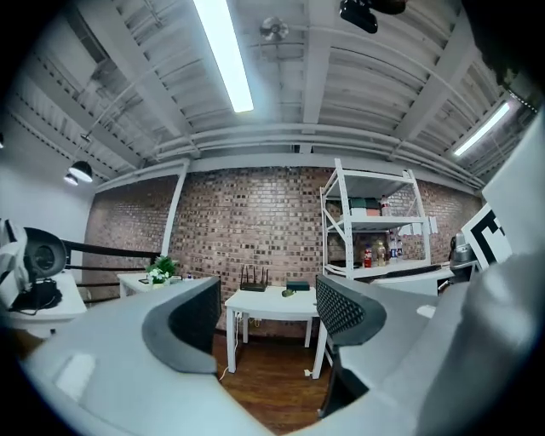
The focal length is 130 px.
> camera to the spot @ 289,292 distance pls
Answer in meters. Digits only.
1.1
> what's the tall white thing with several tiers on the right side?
It's a white shelving unit with items on its shelves.
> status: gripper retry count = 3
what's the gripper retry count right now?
3 retries
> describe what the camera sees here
A fisheye view of an indoor workspace with white tables, a shelving unit, a brick wall, a wood-look floor and an exposed ceiling with bright strip lights.
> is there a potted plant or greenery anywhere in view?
Yes, on the left
